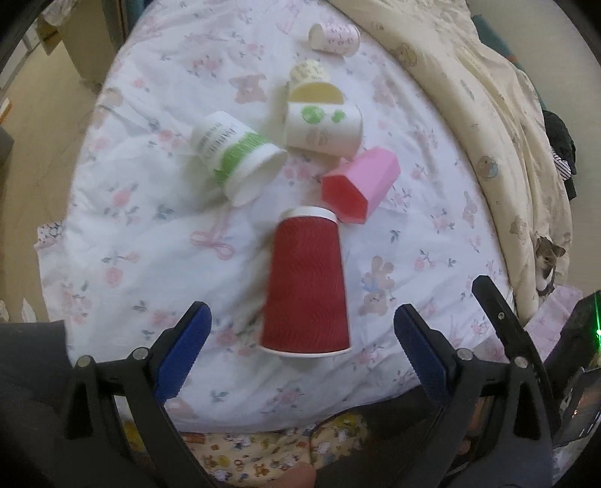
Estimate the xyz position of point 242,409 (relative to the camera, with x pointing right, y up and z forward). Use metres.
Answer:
(-0.062, -0.177, 0.190)

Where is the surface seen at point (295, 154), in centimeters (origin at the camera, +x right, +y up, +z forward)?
(-0.7, 10.2, 26.2)

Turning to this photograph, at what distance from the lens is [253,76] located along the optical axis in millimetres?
255

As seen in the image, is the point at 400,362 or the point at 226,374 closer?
the point at 226,374

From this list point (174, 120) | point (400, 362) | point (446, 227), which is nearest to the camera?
point (174, 120)

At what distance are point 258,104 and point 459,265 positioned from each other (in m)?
0.39

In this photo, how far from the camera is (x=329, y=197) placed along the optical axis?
10.24 inches

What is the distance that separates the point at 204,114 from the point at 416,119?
34.6 cm

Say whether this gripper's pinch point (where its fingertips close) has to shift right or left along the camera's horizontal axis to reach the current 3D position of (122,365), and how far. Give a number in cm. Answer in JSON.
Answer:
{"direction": "left", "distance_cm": 6.4}

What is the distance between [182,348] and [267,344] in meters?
0.11

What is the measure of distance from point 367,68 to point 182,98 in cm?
32.9

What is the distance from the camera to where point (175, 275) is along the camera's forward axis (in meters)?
0.20

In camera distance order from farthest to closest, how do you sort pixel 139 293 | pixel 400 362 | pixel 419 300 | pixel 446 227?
pixel 446 227
pixel 419 300
pixel 400 362
pixel 139 293

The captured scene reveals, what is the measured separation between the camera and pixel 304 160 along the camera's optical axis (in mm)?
265

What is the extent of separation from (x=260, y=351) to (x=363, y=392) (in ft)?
0.48

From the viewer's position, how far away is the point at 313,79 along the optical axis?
21.3 centimetres

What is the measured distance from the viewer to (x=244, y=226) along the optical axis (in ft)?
0.77

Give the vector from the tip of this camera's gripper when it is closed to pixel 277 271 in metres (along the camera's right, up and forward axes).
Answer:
(-0.021, 0.008, 0.068)

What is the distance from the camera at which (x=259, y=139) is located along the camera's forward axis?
18.6 centimetres

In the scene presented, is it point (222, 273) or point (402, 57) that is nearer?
point (222, 273)

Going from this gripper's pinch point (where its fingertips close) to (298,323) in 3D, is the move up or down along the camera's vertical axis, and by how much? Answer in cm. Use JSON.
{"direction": "down", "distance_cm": 2.9}

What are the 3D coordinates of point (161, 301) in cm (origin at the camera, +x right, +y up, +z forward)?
(-13.5, -5.8, 18.9)

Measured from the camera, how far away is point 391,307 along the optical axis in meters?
0.28

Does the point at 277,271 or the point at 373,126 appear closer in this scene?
the point at 277,271

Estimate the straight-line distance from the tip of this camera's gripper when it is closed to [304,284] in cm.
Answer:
5.5

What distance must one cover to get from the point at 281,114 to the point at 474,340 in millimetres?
478

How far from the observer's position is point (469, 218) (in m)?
0.35
